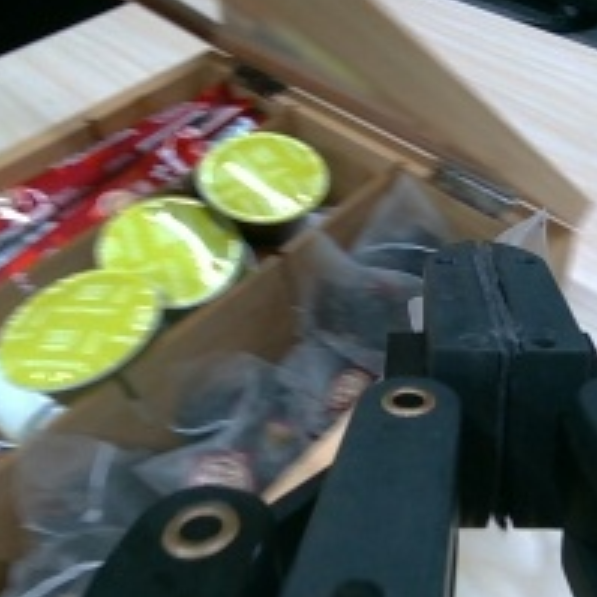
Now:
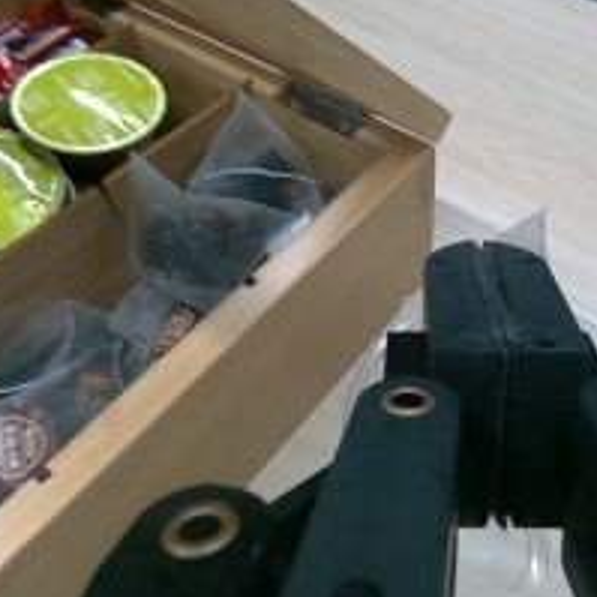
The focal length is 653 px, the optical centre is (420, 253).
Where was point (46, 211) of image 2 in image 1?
[226, 273]
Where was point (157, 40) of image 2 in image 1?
[317, 121]
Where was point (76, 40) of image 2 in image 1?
[243, 119]
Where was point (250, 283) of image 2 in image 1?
hidden
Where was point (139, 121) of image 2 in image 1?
[305, 195]
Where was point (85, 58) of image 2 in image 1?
[257, 136]
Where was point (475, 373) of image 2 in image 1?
on the gripper
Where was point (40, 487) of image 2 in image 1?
hidden
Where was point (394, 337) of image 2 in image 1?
on the gripper
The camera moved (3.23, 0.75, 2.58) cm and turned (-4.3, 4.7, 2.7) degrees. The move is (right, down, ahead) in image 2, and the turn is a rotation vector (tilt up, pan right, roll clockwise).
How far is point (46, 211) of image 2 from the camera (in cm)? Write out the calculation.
In image 1: (226, 273)
Lens distortion: small
Corrected for the turn = (226, 273) rotated by (4.3, -4.7, -2.7) degrees = (166, 234)
Shift in x = 166 - 46 = 120 px
Pixels from centre = 166 - 420 = -254 px
Depth = (focal length * move right - pixels from centre * move ahead) / shift = (653 * 3.23 - (-254) * 2.58) / 120 = (2109.19 - (-655.32)) / 120 = 2764.51 / 120 = 23.0 cm
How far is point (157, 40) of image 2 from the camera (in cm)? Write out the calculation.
In image 1: (317, 121)
Lens distortion: small
Corrected for the turn = (317, 121) rotated by (4.3, -4.7, -2.7) degrees = (251, 73)
Shift in x = 251 - 157 = 94 px
Pixels from centre = 251 - 420 = -169 px
Depth = (focal length * move right - pixels from centre * move ahead) / shift = (653 * 3.23 - (-169) * 2.58) / 94 = (2109.19 - (-436.02)) / 94 = 2545.21 / 94 = 27.1 cm
